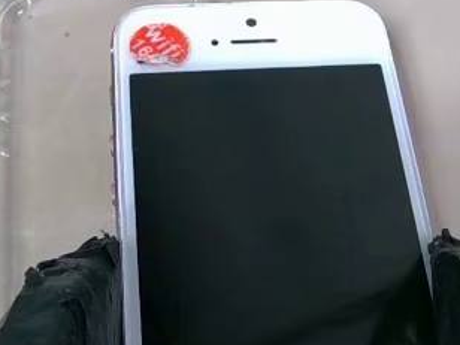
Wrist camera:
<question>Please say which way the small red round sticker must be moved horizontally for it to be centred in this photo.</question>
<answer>right</answer>
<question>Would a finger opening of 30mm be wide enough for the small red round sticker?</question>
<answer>yep</answer>
